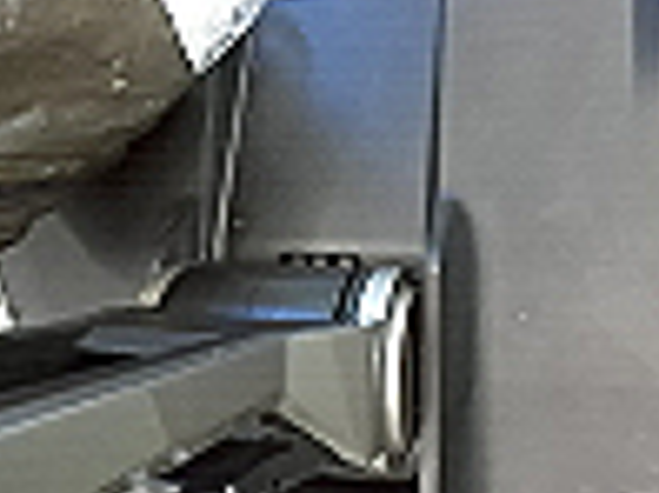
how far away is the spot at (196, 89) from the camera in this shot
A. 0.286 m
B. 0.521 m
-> B
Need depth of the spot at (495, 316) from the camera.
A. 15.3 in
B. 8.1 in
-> A
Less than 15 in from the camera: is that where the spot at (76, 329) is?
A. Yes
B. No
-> A
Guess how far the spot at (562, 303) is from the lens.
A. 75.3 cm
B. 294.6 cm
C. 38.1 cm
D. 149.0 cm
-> C
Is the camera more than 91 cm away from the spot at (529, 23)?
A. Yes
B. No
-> B
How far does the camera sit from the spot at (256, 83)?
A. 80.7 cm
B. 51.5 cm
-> B
